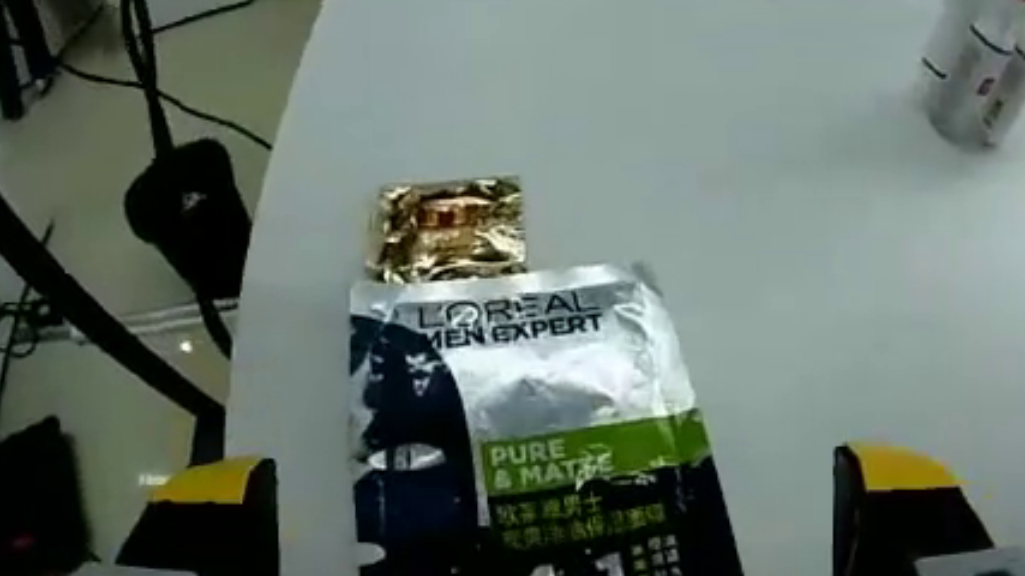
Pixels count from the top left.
With image rows numbered from the top starting at zero, is the row number of the gold packet at (450, 226) smaller than that of the green sachet at (550, 486)?
Answer: Yes.
If the camera's far clipping plane were pulled steadily inward, which of the green sachet at (550, 486) or the gold packet at (450, 226) would get clipped first?
Answer: The gold packet.
